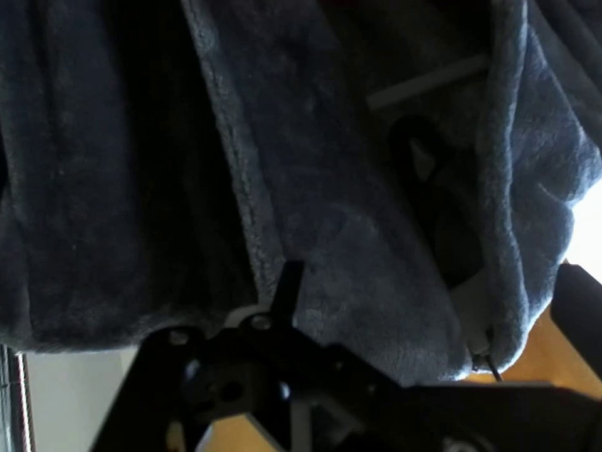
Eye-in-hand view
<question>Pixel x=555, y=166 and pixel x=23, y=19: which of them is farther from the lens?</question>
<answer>Pixel x=23, y=19.</answer>
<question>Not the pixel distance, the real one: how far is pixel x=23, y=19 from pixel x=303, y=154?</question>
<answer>17.5 centimeters.</answer>
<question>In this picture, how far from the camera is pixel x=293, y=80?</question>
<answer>23.4 centimeters.</answer>
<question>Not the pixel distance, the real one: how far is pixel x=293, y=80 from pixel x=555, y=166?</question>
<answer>13.7 centimeters.</answer>
